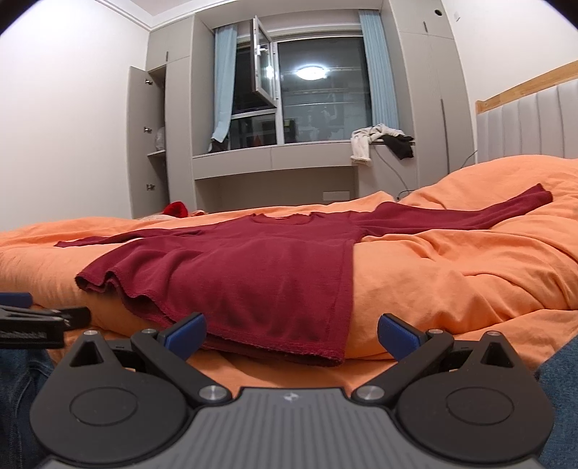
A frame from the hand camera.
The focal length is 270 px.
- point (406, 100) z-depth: 1.82m.
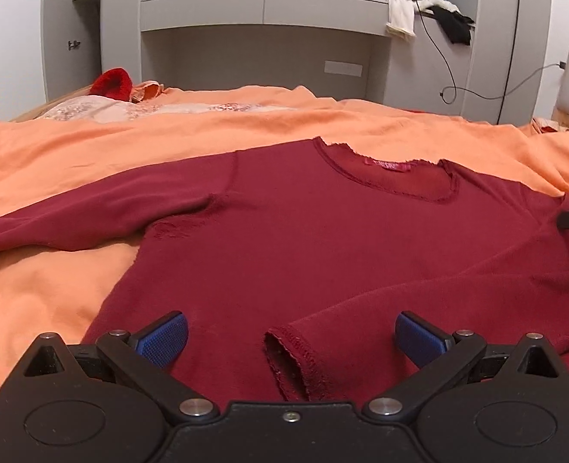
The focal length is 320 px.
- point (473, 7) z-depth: 1.24m.
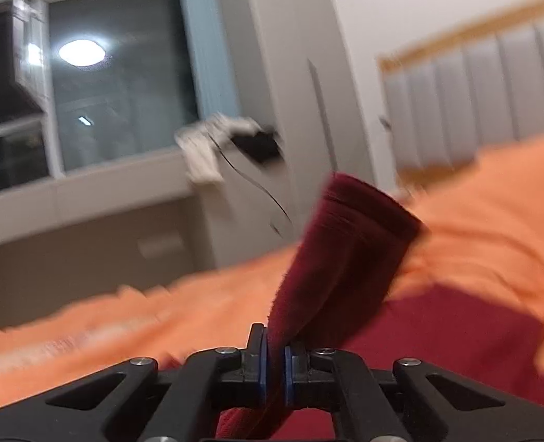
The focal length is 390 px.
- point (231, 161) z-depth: 1.87m.
